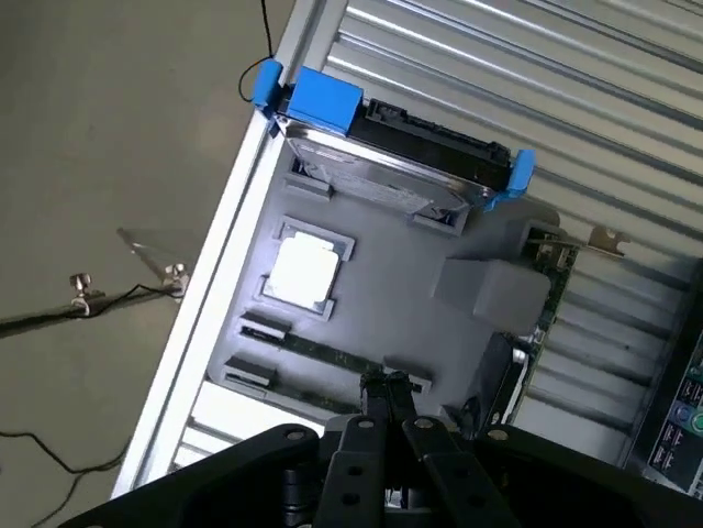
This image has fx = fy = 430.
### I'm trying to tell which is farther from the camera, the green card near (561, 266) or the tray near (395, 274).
tray

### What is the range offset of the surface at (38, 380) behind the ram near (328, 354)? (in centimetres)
85.9

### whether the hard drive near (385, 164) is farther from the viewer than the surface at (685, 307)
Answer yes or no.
no

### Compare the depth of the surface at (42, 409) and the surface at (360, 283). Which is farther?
surface at (42, 409)

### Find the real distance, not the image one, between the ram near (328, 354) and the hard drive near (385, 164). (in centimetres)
17.8

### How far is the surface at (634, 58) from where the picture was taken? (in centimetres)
32.7

